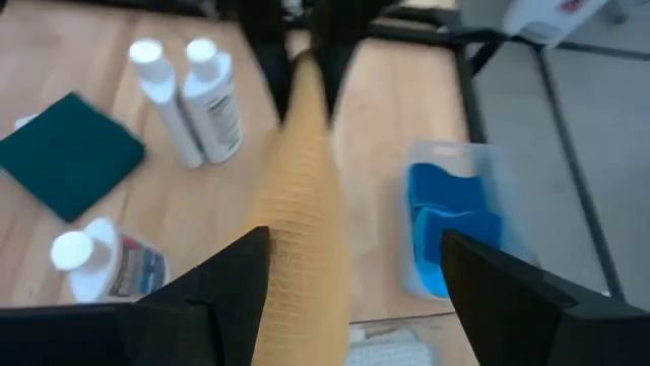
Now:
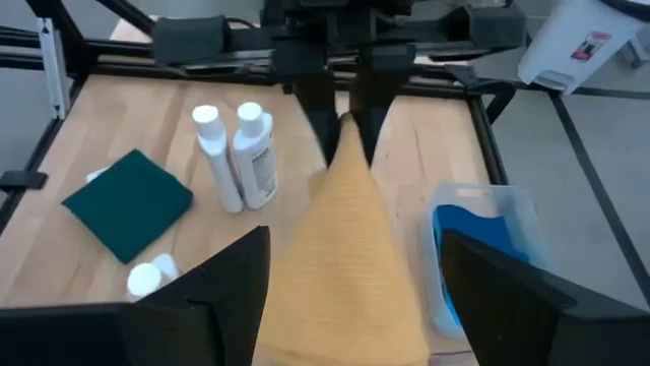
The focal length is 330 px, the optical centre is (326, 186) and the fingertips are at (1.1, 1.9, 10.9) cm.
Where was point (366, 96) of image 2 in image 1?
[328, 30]
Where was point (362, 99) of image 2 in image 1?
[323, 35]
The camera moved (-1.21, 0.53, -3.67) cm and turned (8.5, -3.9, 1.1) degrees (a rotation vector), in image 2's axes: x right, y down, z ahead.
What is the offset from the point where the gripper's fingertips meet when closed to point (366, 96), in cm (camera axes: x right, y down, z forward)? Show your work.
Same point in image 1: (328, 30)
Lens distortion: small
With the camera's turn undone = (328, 30) rotated by (-8.5, 3.9, -1.1) degrees = (347, 86)
Shift in x = 347 - 366 = -19 px
Pixels from centre = 347 - 326 = 21 px
Depth = (focal length × move right - pixels from centre × move ahead) / shift = (330 × (-1.21) - 21 × (-3.67)) / (-19) = (-399.3 - (-77.07)) / (-19) = -322.23 / (-19) = 17.0 cm
Right of the camera = (x - centre x) × depth / focal length = (366 - 326) × 17.0 / 330 = 2.1 cm
Down from the camera = (y - centre y) × depth / focal length = (96 - 186) × 17.0 / 330 = -4.6 cm
From the fingertips = (right, down, depth) - fingertips = (2.1, -4.6, 17.0) - (1.1, 1.9, 10.9) = (1.0, -6.5, 6.1) cm
Is that point where the fingertips would close? no
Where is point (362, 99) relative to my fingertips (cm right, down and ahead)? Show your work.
Same point in image 1: (323, 35)
Lens distortion: small
With the camera's turn undone = (323, 35) rotated by (-8.5, 3.9, -1.1) degrees = (343, 91)
Shift in x = 343 - 362 = -19 px
Pixels from centre = 343 - 326 = 17 px
Depth = (focal length × move right - pixels from centre × move ahead) / shift = (330 × (-1.21) - 17 × (-3.67)) / (-19) = (-399.3 - (-62.39)) / (-19) = -336.91 / (-19) = 17.7 cm
Right of the camera = (x - centre x) × depth / focal length = (362 - 326) × 17.7 / 330 = 1.9 cm
Down from the camera = (y - centre y) × depth / focal length = (99 - 186) × 17.7 / 330 = -4.7 cm
From the fingertips = (right, down, depth) - fingertips = (1.9, -4.7, 17.7) - (1.1, 1.9, 10.9) = (0.8, -6.6, 6.8) cm
Is that point where the fingertips would close? no
